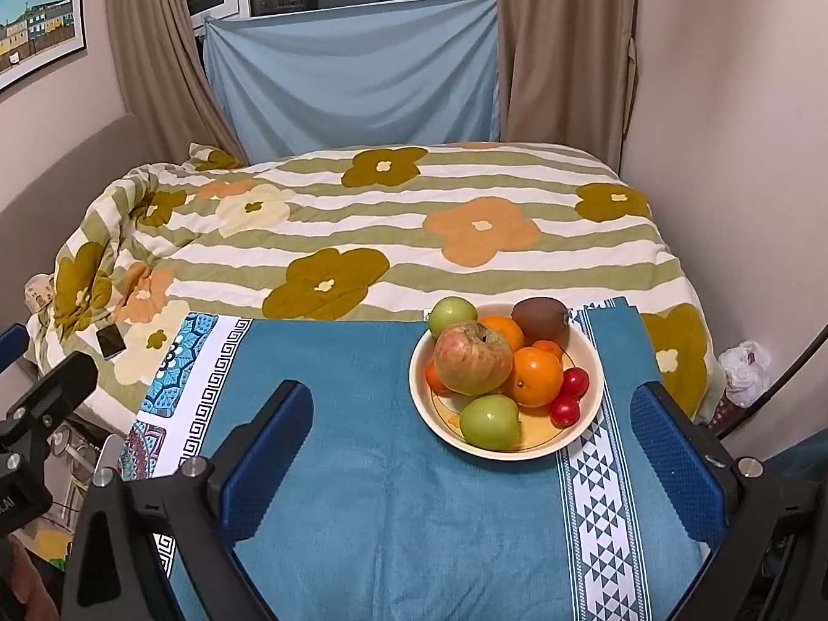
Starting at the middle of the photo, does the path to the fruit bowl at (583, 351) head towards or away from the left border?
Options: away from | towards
away from
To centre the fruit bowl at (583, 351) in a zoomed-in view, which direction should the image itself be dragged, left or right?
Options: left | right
left
